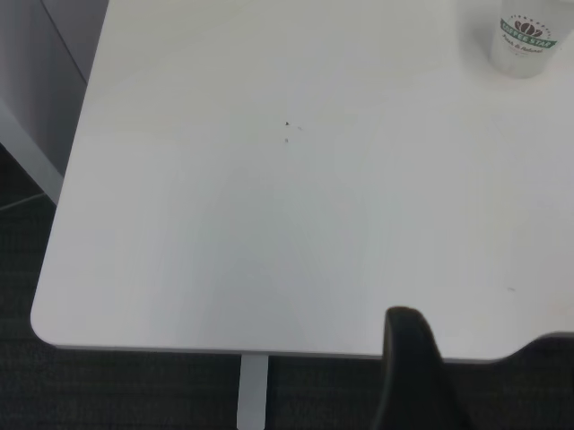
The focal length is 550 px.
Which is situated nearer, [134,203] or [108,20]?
[134,203]

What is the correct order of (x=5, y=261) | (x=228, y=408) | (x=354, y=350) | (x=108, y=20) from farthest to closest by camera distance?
(x=5, y=261), (x=228, y=408), (x=108, y=20), (x=354, y=350)

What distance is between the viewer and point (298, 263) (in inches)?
19.35

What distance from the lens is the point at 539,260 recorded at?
1.599 ft

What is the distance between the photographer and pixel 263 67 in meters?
0.595

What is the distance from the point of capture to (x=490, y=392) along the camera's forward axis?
1.376 metres

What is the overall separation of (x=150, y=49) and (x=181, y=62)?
42mm

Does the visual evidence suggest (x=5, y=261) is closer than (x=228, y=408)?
No

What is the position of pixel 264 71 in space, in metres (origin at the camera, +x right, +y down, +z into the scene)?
(-0.031, -0.162, 0.593)

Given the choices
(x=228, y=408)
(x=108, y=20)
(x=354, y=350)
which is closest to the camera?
(x=354, y=350)

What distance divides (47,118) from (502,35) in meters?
0.512

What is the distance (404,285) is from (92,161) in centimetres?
32.3

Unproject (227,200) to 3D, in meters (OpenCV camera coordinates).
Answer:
(-0.063, -0.020, 0.522)

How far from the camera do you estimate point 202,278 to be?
48.8 centimetres

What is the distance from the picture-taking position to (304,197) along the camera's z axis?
521 mm

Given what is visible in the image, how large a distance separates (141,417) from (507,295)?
44.78 inches

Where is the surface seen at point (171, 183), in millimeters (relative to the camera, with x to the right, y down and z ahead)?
(-117, -37, 532)

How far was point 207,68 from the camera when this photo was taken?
597mm

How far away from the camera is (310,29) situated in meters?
0.619

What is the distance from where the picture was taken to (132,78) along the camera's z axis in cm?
59.4

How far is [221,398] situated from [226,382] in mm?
40

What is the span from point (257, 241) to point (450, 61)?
29.2cm
